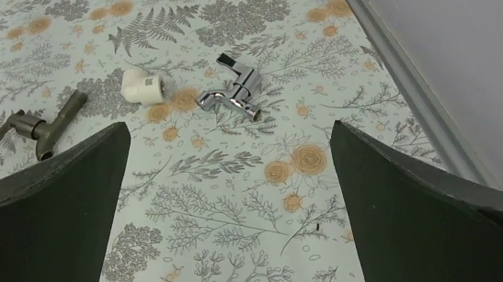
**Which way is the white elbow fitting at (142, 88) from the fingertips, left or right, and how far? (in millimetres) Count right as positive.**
-114

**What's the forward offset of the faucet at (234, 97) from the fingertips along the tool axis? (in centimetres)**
20.4

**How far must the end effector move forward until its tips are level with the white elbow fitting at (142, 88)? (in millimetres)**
217

